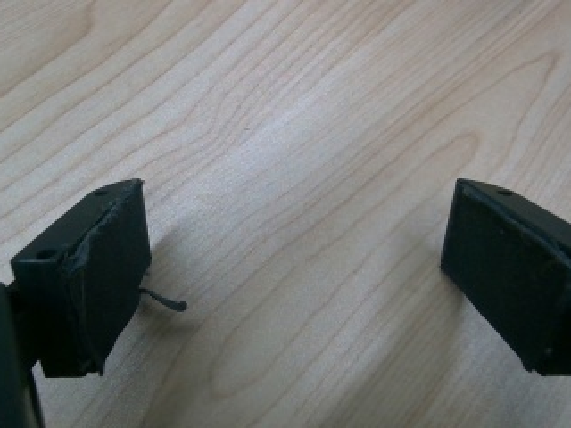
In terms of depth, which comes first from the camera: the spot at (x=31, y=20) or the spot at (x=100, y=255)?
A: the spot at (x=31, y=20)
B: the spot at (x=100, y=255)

B

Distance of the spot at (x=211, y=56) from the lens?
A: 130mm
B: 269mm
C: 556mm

A

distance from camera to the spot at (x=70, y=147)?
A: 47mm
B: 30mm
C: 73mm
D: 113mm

D

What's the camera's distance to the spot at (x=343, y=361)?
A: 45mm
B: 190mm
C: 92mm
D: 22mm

C

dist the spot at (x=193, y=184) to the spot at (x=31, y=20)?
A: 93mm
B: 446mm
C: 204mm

A

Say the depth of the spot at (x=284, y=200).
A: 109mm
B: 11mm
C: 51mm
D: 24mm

A

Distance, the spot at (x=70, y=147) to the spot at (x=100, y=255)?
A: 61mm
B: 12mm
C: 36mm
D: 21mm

A

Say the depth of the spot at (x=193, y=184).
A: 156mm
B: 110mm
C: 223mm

B

